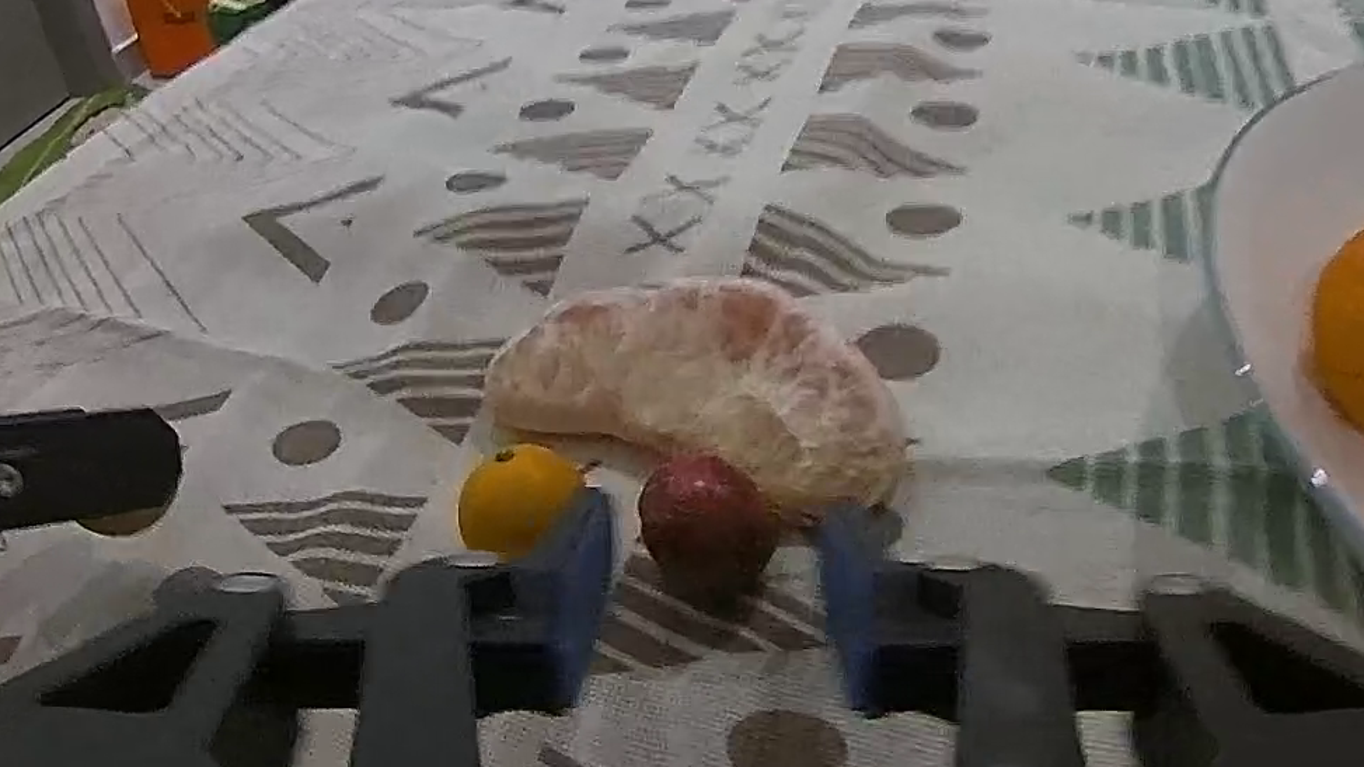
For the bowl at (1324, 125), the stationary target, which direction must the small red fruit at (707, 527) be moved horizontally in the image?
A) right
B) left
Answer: A
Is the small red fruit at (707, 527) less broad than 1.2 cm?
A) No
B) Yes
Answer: A
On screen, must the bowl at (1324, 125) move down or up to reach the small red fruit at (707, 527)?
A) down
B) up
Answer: A
